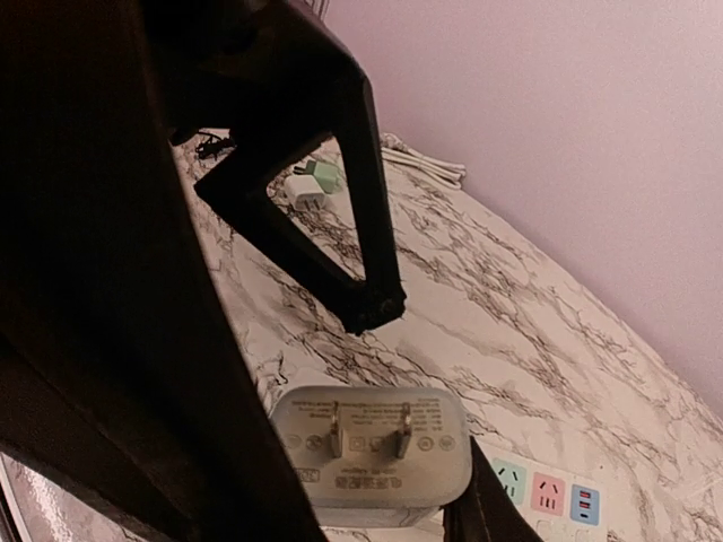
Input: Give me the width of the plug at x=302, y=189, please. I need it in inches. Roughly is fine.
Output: 2
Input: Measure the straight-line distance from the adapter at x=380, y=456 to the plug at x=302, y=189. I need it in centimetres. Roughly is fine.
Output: 43
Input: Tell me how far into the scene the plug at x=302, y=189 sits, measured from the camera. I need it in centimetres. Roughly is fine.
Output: 48
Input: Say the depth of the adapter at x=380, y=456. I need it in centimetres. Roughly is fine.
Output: 7
